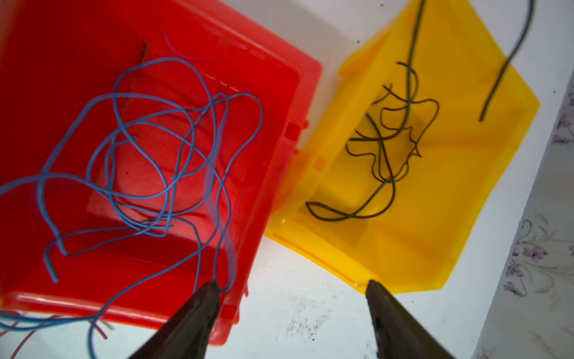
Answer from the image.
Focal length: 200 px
* **the yellow bin near (466, 218) depth (from camera):** 0.14 metres
* **the yellow bin near (466, 218) in-plane end effector correction:** Right by 0.12 metres, then up by 0.00 metres
